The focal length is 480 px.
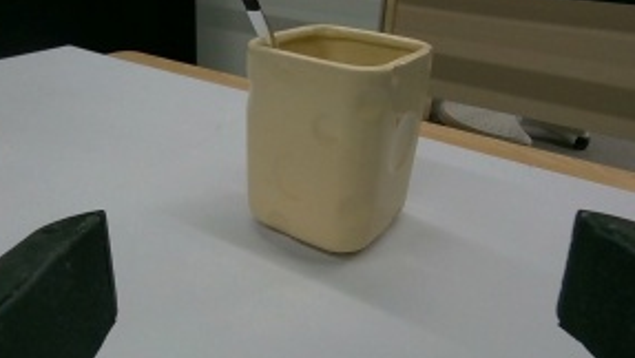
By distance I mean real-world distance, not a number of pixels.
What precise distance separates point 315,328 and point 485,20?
134.6 centimetres

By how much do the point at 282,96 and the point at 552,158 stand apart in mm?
322

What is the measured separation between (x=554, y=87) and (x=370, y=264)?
128.3 cm

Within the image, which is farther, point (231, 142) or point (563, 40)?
point (563, 40)

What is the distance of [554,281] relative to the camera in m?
0.267

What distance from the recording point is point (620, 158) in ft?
6.413

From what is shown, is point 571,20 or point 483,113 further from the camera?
point 483,113

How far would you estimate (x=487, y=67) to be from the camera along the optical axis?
1426 mm

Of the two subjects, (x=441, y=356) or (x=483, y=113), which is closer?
(x=441, y=356)

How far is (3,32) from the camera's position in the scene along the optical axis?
3.669 feet

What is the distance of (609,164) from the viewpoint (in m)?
1.910

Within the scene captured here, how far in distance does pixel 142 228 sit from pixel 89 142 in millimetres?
146

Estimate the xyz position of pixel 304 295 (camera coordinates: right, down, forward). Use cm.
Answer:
(-0.7, 5.9, 24.3)

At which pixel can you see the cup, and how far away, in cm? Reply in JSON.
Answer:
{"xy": [335, 133], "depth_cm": 23.2}

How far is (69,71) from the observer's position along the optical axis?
55.7 centimetres

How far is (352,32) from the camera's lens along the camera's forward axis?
0.956ft

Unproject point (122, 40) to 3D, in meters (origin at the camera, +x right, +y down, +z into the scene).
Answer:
(-0.589, -0.418, 1.441)

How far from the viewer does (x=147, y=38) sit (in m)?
1.531
